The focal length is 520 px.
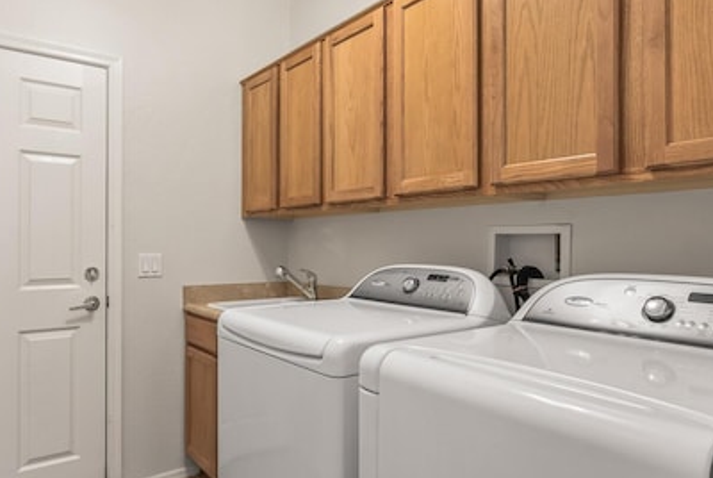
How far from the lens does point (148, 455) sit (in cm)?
248

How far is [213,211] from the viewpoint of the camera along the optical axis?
2.70 meters

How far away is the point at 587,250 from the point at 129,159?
2.02 m

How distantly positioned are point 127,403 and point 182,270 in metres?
0.68

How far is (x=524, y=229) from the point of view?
1770 mm

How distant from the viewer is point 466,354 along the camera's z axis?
39.8 inches

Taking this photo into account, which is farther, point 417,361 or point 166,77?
point 166,77

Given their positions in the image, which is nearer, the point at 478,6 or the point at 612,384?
the point at 612,384

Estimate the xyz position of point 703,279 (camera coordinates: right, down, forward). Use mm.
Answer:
(769, 88, 1151)

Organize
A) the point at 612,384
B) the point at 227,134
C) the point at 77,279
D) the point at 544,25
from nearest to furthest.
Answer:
the point at 612,384
the point at 544,25
the point at 77,279
the point at 227,134

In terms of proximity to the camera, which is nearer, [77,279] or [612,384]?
[612,384]

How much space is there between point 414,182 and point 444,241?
41 cm

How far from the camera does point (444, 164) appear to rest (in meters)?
1.62

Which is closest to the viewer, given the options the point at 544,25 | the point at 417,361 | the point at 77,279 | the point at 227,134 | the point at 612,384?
the point at 612,384

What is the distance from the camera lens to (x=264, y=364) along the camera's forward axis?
1.38 metres

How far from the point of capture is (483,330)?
1300mm

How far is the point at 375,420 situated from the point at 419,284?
0.81m

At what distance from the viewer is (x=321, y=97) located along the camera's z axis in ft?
7.09

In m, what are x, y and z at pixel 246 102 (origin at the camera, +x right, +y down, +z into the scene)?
(-0.59, -0.73, 2.74)

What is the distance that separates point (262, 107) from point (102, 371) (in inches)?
57.7

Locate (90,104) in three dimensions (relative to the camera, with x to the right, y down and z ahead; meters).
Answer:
(-1.21, -0.61, 2.33)

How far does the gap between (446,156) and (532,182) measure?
0.31 m

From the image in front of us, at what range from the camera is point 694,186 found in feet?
4.31
